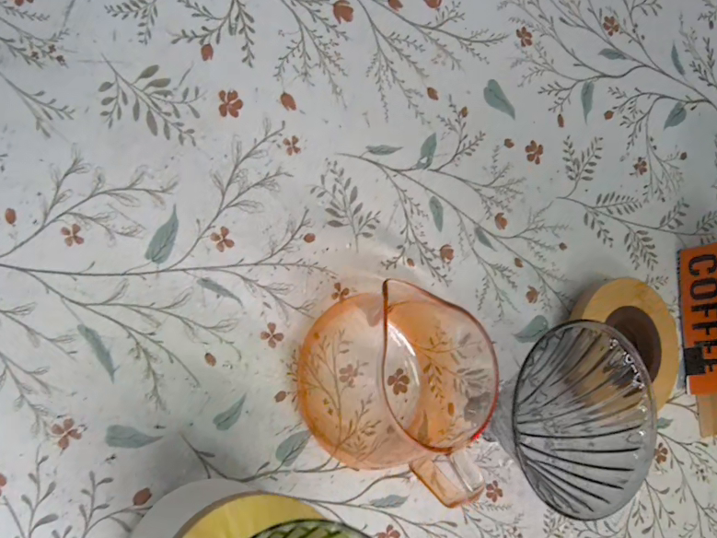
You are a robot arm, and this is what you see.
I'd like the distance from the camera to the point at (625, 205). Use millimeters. ~544mm
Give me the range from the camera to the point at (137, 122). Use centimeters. ~36.8cm
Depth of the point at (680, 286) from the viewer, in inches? ~21.8in
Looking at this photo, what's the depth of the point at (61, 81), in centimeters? ~35.1cm
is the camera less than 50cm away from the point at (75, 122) yes
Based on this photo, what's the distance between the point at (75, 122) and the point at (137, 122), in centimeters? ~3.6cm
